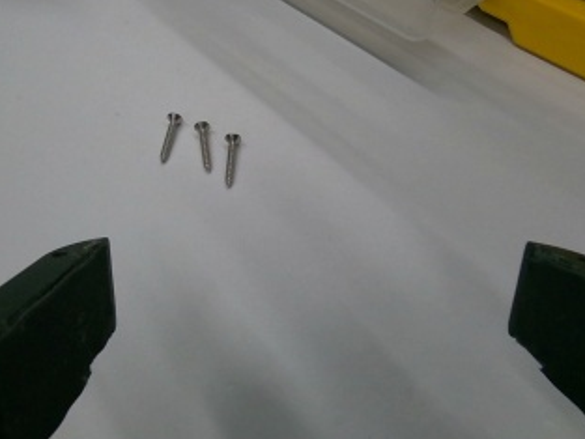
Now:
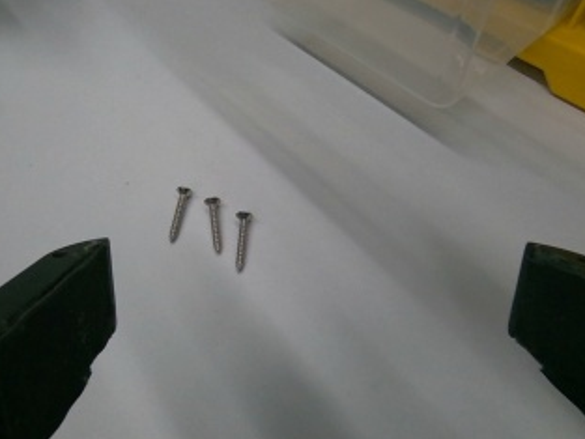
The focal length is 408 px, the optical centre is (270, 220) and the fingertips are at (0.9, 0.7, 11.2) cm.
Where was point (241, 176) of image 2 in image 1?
[229, 105]
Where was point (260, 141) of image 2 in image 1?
[247, 76]
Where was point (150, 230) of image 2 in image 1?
[141, 156]
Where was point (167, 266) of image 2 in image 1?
[158, 183]
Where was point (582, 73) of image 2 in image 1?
[540, 21]
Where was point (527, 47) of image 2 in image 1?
out of view
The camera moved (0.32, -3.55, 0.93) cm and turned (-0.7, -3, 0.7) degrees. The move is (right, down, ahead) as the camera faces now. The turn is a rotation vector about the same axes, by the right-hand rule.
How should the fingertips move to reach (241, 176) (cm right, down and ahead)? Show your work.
Same point in image 1: (229, 105)
Lens distortion: small
Without the rotation = (229, 105) rotated by (0.7, 3, -0.7) degrees = (249, 100)
Disparity in y = 100 − 176 = -76 px
Pixels from centre = 100 − 220 = -120 px
Depth = (focal length × move down − pixels from centre × move ahead) ÷ disparity = (408 × (-3.55) − (-120) × 0.93) ÷ (-76) = (-1448.4 − (-111.6)) ÷ (-76) = -1336.8 ÷ (-76) = 17.6 cm
Right of the camera = (x − centre x) × depth ÷ focal length = (241 − 270) × 17.6 ÷ 408 = -1.3 cm
Down from the camera = (y − centre y) × depth ÷ focal length = (176 − 220) × 17.6 ÷ 408 = -1.9 cm
From the fingertips = (right, down, depth) − fingertips = (-1.3, -1.9, 17.6) − (0.9, 0.7, 11.2) = (-2.2, -2.6, 6.4) cm
If I closed now, would that point be between the fingertips? no
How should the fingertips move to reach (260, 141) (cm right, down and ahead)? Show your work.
Same point in image 1: (247, 76)
Lens distortion: small
Without the rotation = (247, 76) rotated by (0.7, 3, -0.7) degrees = (267, 71)
Disparity in y = 71 − 141 = -70 px
Pixels from centre = 71 − 220 = -149 px
Depth = (focal length × move down − pixels from centre × move ahead) ÷ disparity = (408 × (-3.55) − (-149) × 0.93) ÷ (-70) = (-1448.4 − (-138.57)) ÷ (-70) = -1309.83 ÷ (-70) = 18.7 cm
Right of the camera = (x − centre x) × depth ÷ focal length = (260 − 270) × 18.7 ÷ 408 = -0.5 cm
Down from the camera = (y − centre y) × depth ÷ focal length = (141 − 220) × 18.7 ÷ 408 = -3.6 cm
From the fingertips = (right, down, depth) − fingertips = (-0.5, -3.6, 18.7) − (0.9, 0.7, 11.2) = (-1.4, -4.3, 7.5) cm
If I closed now, would that point be between the fingertips? no
